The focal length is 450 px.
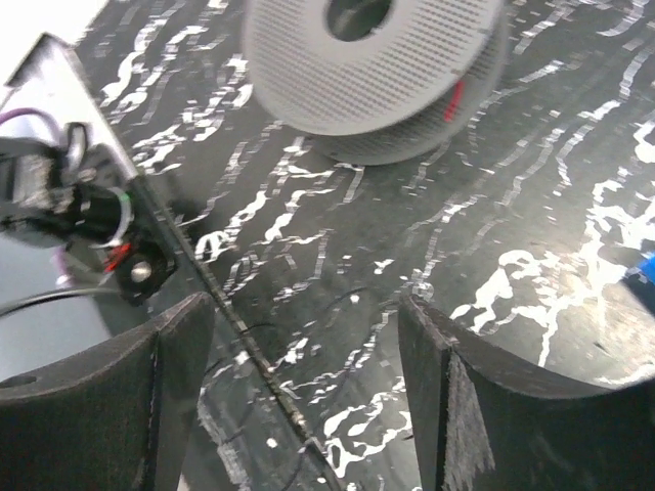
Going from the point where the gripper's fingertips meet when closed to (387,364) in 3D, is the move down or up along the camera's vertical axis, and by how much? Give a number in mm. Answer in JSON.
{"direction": "down", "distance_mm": 71}

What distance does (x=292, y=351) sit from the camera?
371 millimetres

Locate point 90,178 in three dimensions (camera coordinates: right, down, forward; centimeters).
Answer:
(-27.3, -7.7, 50.8)

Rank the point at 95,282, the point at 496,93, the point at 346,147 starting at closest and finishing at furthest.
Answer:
the point at 496,93 → the point at 346,147 → the point at 95,282

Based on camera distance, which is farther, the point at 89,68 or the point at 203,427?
the point at 89,68

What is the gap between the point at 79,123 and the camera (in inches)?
17.90

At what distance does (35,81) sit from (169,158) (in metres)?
0.297

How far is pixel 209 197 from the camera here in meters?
0.436

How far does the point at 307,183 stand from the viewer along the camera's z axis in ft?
1.285

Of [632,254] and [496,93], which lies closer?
[632,254]

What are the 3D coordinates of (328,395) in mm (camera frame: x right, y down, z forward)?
(0, 119, 351)

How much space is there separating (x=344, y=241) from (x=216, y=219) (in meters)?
0.136

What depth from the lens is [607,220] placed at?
0.957ft

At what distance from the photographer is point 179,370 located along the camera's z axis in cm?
11.3

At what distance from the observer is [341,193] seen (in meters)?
0.376

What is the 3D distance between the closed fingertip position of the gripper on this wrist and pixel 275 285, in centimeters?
24.3

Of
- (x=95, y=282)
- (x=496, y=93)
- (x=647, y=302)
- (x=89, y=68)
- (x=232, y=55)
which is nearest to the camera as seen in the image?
(x=647, y=302)

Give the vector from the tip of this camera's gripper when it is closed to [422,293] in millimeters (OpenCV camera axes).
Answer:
(79, 17, 185)

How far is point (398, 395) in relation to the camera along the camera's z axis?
1.078 feet

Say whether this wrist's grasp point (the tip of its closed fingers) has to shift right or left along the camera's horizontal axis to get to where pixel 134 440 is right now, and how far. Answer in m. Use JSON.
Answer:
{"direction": "left", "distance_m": 0.029}

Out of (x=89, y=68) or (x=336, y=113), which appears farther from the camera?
(x=89, y=68)

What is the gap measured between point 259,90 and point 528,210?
21.9 centimetres

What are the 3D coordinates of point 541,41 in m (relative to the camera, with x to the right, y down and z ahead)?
(0.159, -0.152, 0.329)

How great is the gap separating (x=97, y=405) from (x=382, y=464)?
0.298 meters

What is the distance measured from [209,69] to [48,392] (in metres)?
0.457

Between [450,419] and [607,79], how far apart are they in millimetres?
314

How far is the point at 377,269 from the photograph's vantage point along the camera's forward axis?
0.352 meters
